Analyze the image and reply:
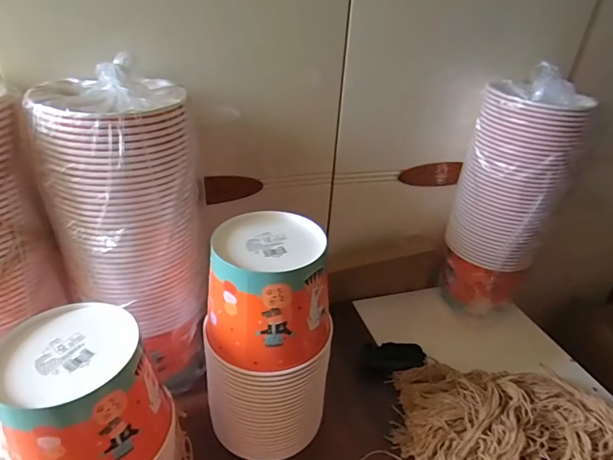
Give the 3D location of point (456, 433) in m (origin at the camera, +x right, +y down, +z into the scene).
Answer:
(0.218, 0.297, 0.596)

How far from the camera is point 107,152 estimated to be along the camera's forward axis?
0.429 metres

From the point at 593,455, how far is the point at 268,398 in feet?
1.538

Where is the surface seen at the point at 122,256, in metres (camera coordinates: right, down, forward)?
(-0.214, 0.031, 0.488)

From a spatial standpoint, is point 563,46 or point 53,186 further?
point 563,46

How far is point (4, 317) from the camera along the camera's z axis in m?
0.511

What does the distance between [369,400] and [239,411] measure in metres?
0.232

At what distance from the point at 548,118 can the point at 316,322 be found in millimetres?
462

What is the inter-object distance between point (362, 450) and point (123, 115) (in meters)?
0.542

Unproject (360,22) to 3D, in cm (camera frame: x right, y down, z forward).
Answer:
(11.5, -43.5, 86.5)

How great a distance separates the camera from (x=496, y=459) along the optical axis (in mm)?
554

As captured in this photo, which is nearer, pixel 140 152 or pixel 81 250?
pixel 140 152

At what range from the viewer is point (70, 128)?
1.388ft

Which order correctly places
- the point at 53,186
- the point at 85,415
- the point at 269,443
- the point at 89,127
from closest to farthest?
the point at 85,415 < the point at 89,127 < the point at 53,186 < the point at 269,443

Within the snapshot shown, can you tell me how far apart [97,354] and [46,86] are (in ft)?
1.039

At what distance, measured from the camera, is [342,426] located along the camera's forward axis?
2.059ft

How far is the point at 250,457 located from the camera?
1.881 feet

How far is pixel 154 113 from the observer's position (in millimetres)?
443

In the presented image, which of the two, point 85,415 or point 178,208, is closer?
point 85,415

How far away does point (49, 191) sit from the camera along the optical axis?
47.0cm

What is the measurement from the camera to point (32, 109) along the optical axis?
425mm

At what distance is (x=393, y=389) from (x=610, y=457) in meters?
0.313

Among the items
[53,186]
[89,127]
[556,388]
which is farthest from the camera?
[556,388]
